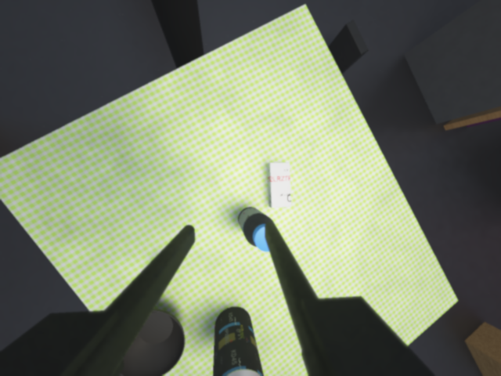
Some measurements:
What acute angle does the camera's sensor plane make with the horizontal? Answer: approximately 10 degrees
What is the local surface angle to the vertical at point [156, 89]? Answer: approximately 90 degrees
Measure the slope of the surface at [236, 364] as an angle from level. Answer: approximately 90 degrees
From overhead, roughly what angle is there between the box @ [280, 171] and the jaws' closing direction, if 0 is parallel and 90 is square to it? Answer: approximately 89 degrees
